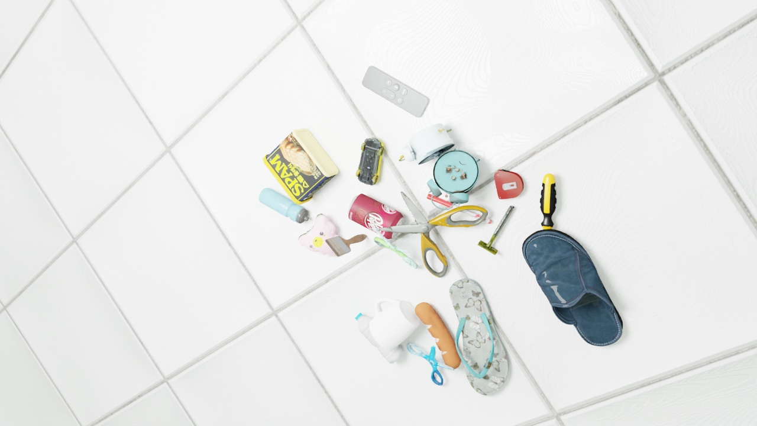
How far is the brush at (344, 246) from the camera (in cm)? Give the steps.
Opposite edges: (329, 246), (366, 235)
True span across the line of sight ≈ 8.4 cm
Span in pixels = √((366 − 329)² + (246 − 235)²) = 39 px
Focal length ≈ 540 px
Distance from the camera = focal length × true span / span in pixels = 540 × 8.4 / 39 = 116.3 cm
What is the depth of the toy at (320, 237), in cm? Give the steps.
Opposite edges: (321, 214), (321, 254)
True span across the line of sight ≈ 9.2 cm
Span in pixels = 254 − 214 = 40 px
Distance from the camera = focal length × true span / span in pixels = 540 × 9.2 / 40 = 124.2 cm
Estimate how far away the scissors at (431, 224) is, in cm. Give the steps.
Opposite edges: (480, 206), (430, 273)
True span across the line of sight ≈ 17.2 cm
Span in pixels = √((480 − 430)² + (273 − 206)²) = 84 px
Distance from the camera = focal length × true span / span in pixels = 540 × 17.2 / 84 = 110.6 cm
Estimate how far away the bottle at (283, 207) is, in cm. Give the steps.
Opposite edges: (260, 192), (308, 219)
True span across the line of sight ≈ 12.8 cm
Span in pixels = √((308 − 260)² + (219 − 192)²) = 55 px
Distance from the camera = focal length × true span / span in pixels = 540 × 12.8 / 55 = 125.7 cm
